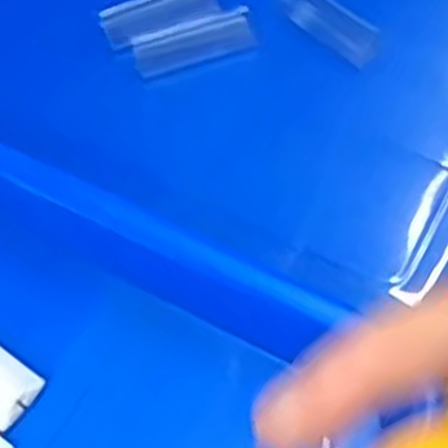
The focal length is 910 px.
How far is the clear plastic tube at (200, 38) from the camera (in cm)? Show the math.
Opposite edges: (133, 60), (250, 26)
Physical size ≈ 5.5 cm
Apparent size = √((250 − 133)² + (60 − 26)²) = 122 px
Depth = focal length × physical size / apparent size = 910 × 5.5 / 122 = 41.0 cm
